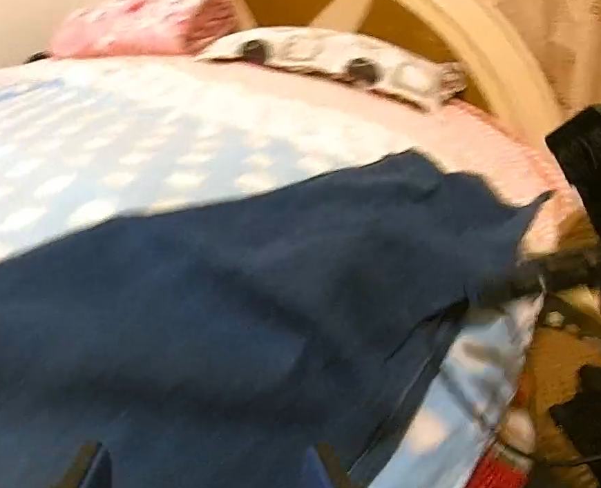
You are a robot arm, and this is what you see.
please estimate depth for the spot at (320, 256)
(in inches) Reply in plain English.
The depth at the spot at (320, 256) is 10.3 inches.
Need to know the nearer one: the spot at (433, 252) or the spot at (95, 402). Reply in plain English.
The nearer to the camera, of the spot at (433, 252) and the spot at (95, 402), is the spot at (95, 402).
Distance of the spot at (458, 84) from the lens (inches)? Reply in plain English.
The range from the camera to the spot at (458, 84) is 42.8 inches.
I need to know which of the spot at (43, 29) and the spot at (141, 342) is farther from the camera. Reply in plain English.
Of the spot at (43, 29) and the spot at (141, 342), the one farther from the camera is the spot at (43, 29).
